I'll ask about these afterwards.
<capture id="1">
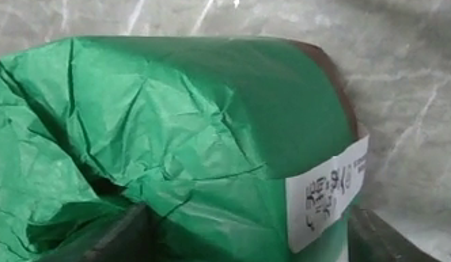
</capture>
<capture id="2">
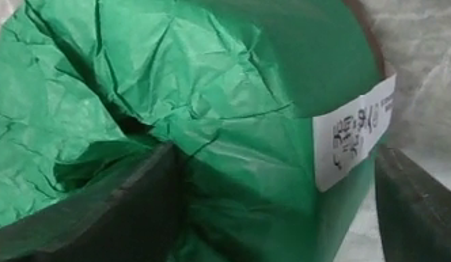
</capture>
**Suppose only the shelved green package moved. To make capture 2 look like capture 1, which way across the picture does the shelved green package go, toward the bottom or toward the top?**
Toward the bottom

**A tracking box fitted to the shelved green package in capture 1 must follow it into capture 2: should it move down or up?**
Up

